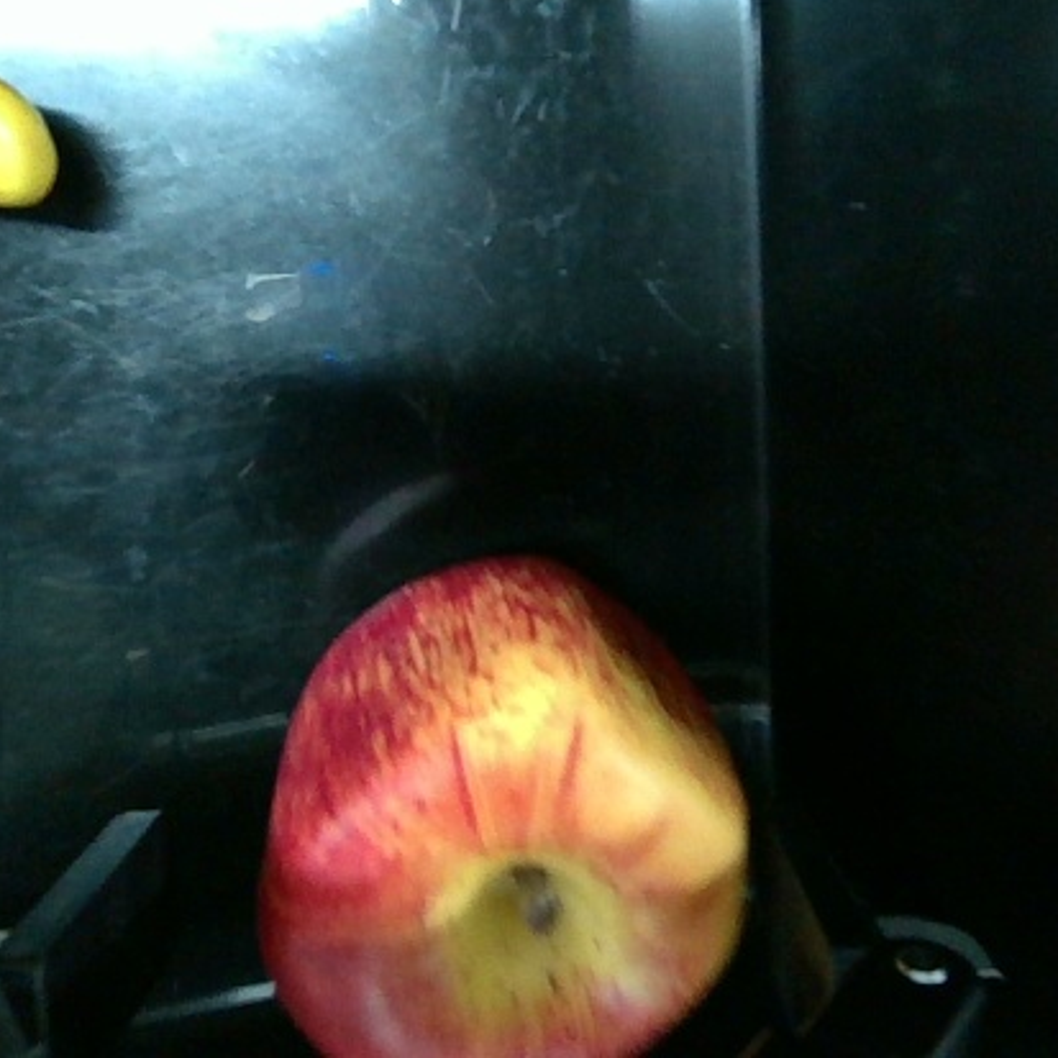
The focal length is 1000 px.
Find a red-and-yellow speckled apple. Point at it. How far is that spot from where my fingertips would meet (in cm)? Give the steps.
Where the fingertips would meet: pixel (470, 829), depth ≈ 16.4 cm
Red-and-yellow speckled apple: pixel (505, 867), depth ≈ 12.7 cm
Ahead = object depth - fingertip depth = 12.7 - 16.4 = -3.7 cm
Right of the fingertips ≈ 0.7 cm
Down from the fingertips ≈ -0.9 cm
Distance = sqrt(ahead^2 + right^2 + down^2) = sqrt((-3.7)^2 + 0.7^2 + (-0.9)^2) = 3.9 cm
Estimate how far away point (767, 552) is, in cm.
19.2
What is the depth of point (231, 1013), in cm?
19.2
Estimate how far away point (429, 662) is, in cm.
13.5
